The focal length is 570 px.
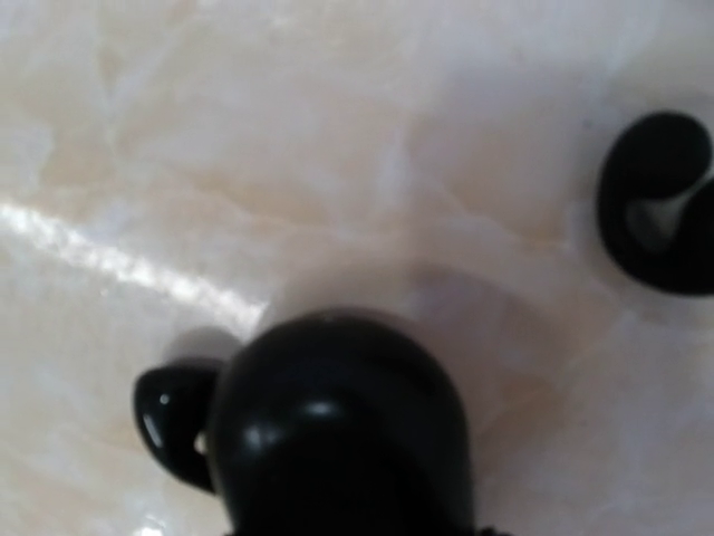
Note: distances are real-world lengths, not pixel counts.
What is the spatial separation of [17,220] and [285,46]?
57 mm

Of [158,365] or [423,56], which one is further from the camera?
[158,365]

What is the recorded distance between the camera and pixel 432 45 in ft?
0.248

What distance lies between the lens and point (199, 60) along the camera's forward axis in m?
0.080

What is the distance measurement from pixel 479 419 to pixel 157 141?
0.069 m

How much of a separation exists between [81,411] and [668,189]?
0.109 meters

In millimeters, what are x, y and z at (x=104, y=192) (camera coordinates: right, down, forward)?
(-41, -12, 89)

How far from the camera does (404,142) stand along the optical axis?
8.0 centimetres

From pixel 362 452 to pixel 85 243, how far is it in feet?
0.189

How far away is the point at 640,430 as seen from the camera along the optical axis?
0.299ft

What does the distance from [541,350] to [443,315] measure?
0.017m

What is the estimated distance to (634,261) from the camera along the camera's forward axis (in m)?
0.078

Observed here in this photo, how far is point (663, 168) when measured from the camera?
0.232 feet

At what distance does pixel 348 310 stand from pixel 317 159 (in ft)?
0.080

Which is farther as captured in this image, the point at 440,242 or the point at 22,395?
the point at 22,395

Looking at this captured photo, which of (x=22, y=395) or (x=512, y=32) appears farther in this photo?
(x=22, y=395)

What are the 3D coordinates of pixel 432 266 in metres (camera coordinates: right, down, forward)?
(0.012, 0.000, 0.086)

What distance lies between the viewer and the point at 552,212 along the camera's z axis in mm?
81

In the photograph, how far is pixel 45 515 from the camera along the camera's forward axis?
0.116 m

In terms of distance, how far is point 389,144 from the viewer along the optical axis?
0.265 feet

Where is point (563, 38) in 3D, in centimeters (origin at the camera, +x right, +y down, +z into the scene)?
(2.9, -3.2, 7.3)
